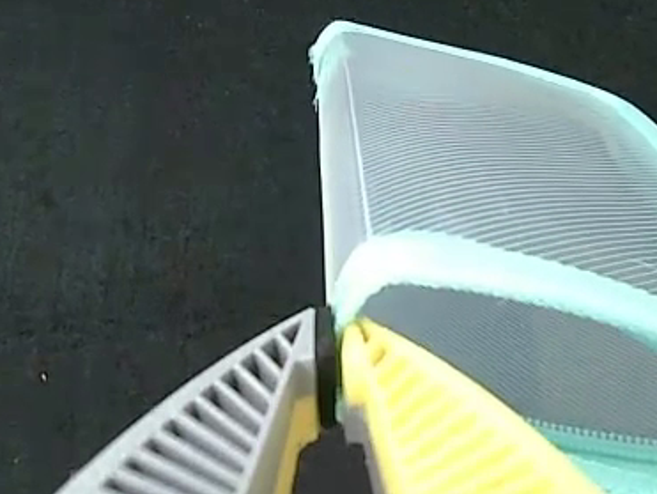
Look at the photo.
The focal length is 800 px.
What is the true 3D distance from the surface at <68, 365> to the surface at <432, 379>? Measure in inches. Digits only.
8.3
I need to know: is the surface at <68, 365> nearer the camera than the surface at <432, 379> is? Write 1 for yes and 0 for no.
0
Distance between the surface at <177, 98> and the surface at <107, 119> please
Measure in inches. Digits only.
1.2
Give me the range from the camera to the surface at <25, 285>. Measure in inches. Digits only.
12.0
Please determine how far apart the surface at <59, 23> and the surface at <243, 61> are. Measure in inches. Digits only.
3.3
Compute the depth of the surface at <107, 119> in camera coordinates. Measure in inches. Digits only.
13.0
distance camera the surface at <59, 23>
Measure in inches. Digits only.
13.8
